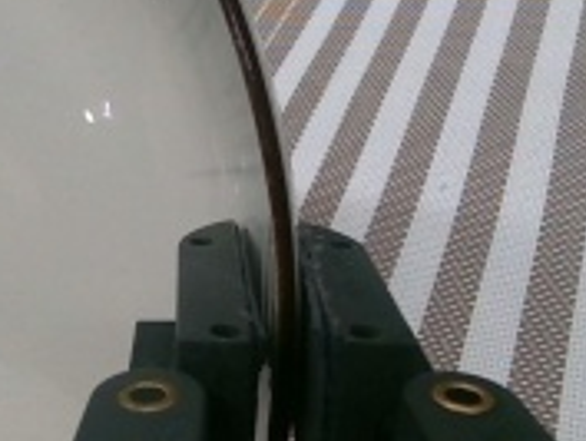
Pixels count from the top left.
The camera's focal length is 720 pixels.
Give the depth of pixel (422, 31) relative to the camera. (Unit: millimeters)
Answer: Looks like 283 mm.
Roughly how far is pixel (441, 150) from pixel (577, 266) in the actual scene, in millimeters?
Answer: Just about 58 mm.
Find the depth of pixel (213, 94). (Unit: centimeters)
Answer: I'd say 11.5 cm.
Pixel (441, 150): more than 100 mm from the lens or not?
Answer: Yes.
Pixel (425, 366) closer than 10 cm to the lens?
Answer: Yes.
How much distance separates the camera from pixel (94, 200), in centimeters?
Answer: It's 14.2 cm away.
